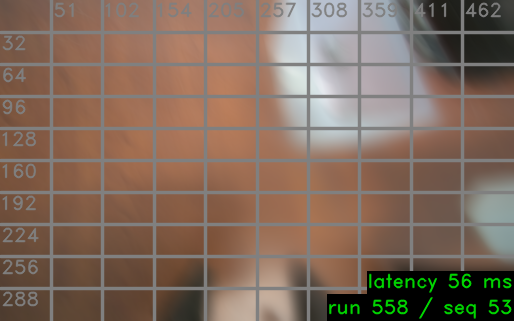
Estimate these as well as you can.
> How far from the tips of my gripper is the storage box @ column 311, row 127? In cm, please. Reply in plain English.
10.3 centimetres, roughly.
